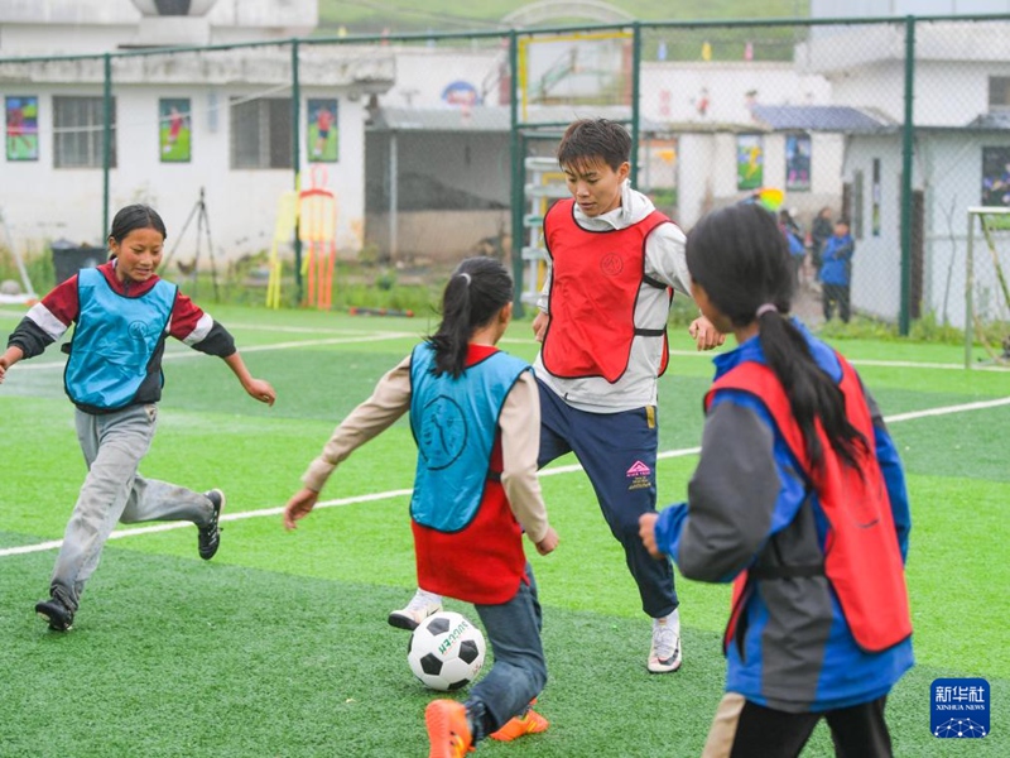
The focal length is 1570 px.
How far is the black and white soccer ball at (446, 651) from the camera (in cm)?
505.5
